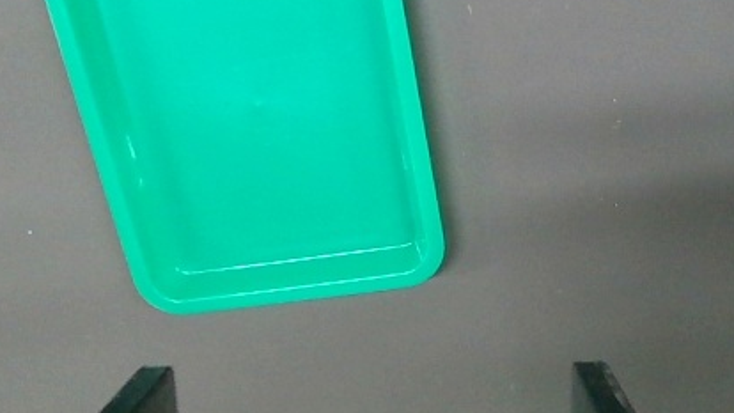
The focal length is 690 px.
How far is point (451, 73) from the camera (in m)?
0.54
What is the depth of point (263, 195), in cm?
57.7
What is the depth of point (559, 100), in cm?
53.7
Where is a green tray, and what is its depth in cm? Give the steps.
Location: (227, 9)
Edge pixels: (84, 125), (412, 62)
Apparent size = sqrt((412 - 84)^2 + (125 - 62)^2) = 334 px
Real size: about 26.5 cm
Depth = focal length * real size / apparent size = 690 * 26.5 / 334 = 54.7 cm
